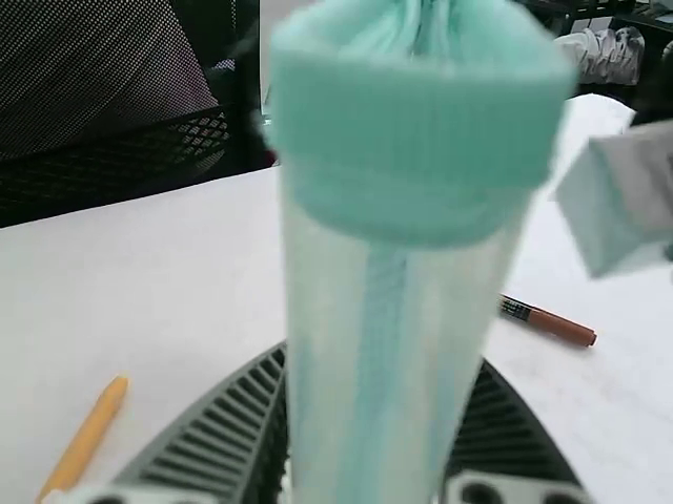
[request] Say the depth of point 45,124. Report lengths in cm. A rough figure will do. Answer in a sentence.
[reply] Point 45,124 is at a depth of 61 centimeters.
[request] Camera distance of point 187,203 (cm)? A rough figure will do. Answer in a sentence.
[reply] Measured from the camera, point 187,203 is 45 centimeters away.
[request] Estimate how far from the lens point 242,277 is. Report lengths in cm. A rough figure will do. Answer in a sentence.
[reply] From where the picture was taken, point 242,277 is about 36 centimeters away.
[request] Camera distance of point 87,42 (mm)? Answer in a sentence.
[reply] The camera is separated from point 87,42 by 577 millimeters.
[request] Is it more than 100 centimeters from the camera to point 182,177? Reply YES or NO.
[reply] NO
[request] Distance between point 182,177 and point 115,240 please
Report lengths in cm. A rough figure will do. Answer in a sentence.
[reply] The estimated distance from point 115,240 to point 182,177 is 38 centimeters.
